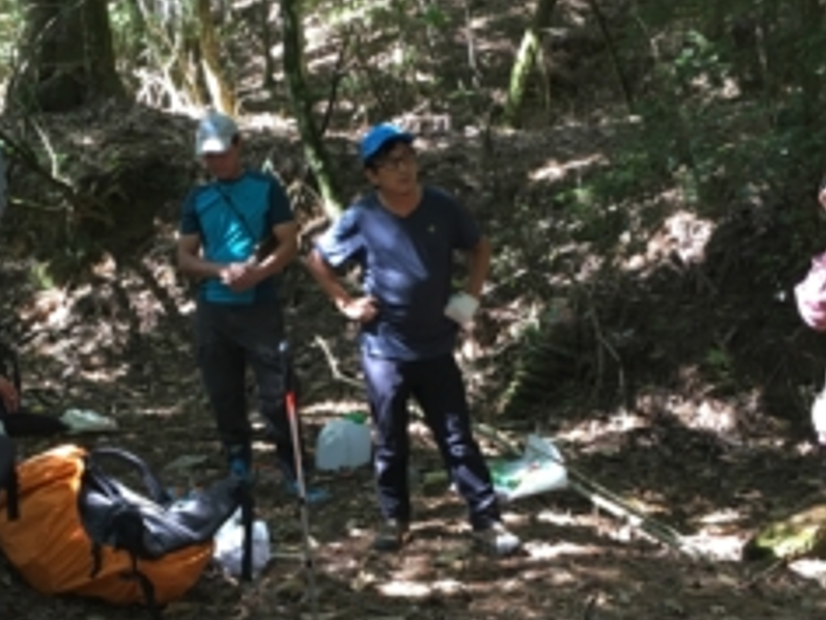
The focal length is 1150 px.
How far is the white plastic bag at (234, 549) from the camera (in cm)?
584.4
